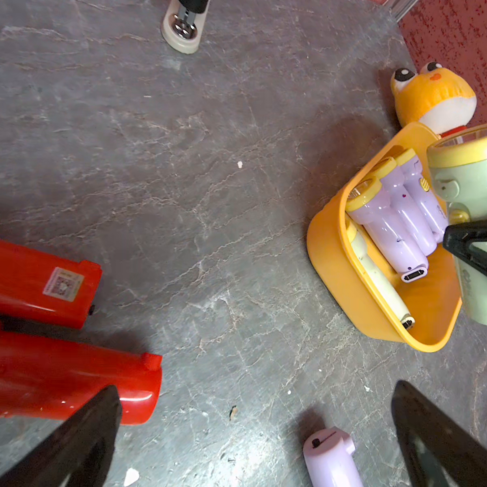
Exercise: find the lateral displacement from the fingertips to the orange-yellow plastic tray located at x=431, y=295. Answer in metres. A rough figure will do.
right: 0.19
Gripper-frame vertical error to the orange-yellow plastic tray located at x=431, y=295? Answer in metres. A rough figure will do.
down: 0.10
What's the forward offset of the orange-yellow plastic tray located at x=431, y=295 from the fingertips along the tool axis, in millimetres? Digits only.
179
